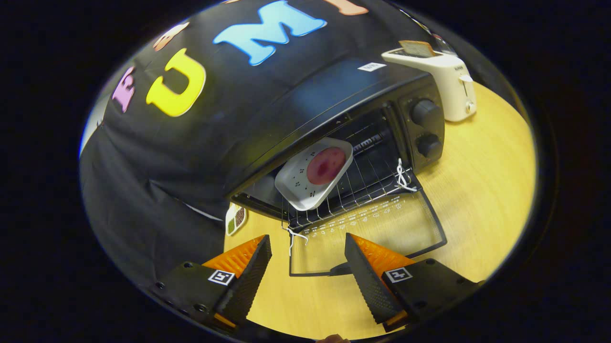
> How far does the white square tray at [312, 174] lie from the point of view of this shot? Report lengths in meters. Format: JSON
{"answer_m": 0.277}
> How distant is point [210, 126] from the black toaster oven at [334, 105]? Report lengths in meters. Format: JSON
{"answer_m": 0.591}
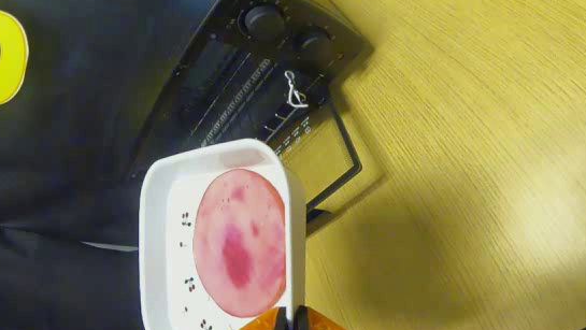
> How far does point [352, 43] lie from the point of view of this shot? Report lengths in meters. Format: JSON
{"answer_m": 0.350}
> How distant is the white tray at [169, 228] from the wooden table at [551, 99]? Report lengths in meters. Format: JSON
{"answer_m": 0.308}
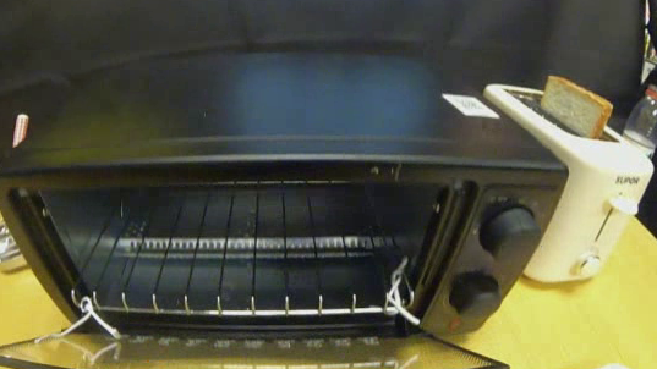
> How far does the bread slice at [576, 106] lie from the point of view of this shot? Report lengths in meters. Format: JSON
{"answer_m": 0.381}
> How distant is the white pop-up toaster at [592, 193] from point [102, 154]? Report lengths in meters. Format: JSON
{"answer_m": 0.369}
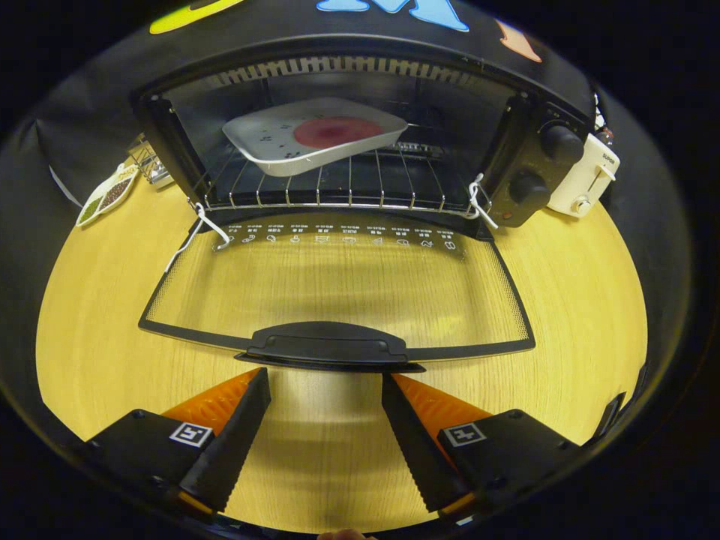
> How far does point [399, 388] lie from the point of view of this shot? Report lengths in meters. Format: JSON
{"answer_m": 0.121}
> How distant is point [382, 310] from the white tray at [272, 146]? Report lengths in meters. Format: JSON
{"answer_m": 0.172}
